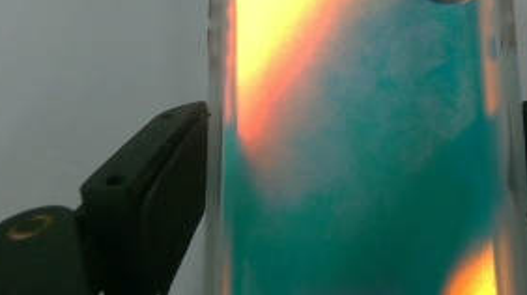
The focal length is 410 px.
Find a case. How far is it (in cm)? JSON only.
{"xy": [361, 120], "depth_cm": 8.4}
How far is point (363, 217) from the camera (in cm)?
8.2
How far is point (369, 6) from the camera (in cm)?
8.7
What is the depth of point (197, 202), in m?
0.08
